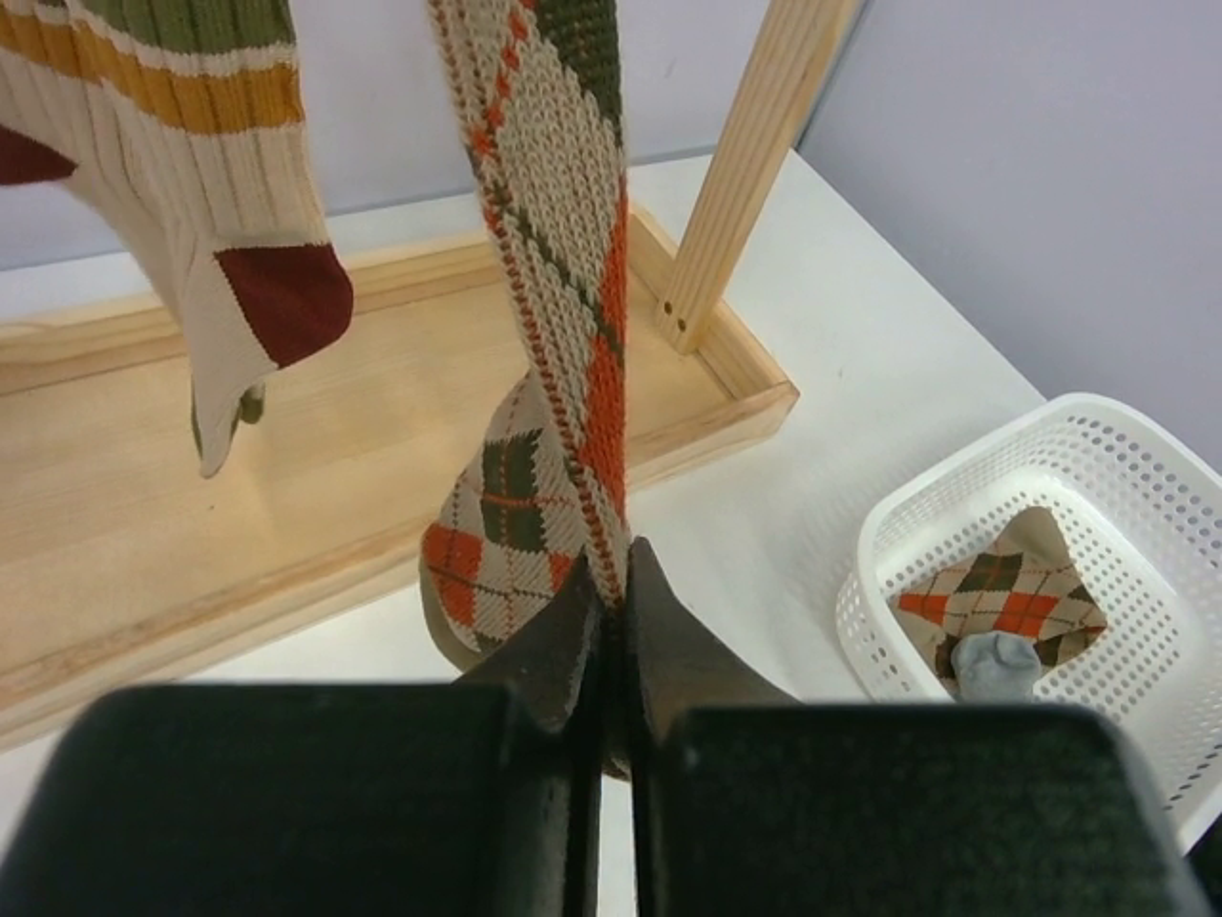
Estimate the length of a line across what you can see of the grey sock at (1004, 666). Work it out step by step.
Physical size ≈ 5.5 cm
Opposite edges: (953, 666), (1041, 666)
Size in the image = 1041 − 953 = 88 px
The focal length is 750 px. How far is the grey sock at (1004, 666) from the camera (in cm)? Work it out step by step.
Distance = focal length × physical size / size in the image = 750 × 5.5 / 88 = 46.9 cm
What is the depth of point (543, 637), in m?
0.096
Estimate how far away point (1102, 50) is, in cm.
63.9
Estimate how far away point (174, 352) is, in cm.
50.4
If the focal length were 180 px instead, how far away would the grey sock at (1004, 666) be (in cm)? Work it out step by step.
Distance = focal length × physical size / size in the image = 180 × 5.5 / 88 = 11.2 cm
